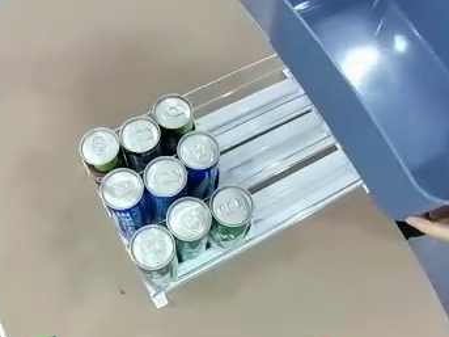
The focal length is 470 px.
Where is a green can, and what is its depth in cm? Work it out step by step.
Location: (232, 202)
Edges: (212, 217), (251, 217)
Apparent span = 251 - 212 = 39 px
Real span ≈ 4.5 cm
Depth = focal length × real span / apparent span = 470 × 4.5 / 39 = 54.2 cm
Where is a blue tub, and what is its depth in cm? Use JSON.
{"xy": [418, 93], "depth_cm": 45.8}
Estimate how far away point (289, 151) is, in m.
0.704
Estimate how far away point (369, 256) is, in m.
0.659
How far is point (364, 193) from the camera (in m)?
0.685
